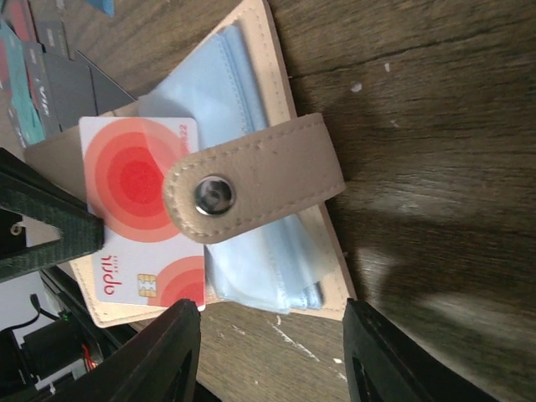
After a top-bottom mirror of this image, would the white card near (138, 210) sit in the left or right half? left
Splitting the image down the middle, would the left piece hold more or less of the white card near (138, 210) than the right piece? more
